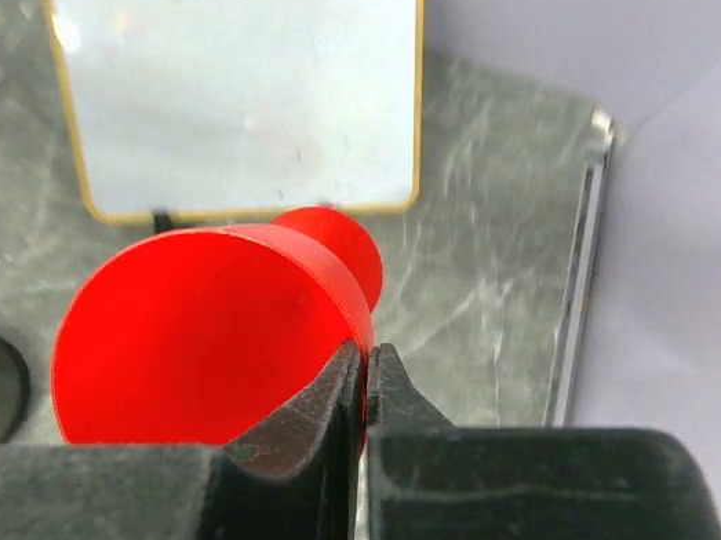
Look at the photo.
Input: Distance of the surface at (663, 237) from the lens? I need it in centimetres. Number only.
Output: 47.2
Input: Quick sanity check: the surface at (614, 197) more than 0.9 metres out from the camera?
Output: Nope
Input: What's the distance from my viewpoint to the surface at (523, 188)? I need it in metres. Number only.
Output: 0.567
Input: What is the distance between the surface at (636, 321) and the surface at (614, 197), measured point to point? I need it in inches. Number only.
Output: 6.8
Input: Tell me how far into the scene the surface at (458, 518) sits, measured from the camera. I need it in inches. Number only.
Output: 1.2
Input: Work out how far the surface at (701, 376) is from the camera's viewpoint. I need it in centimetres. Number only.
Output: 37.4
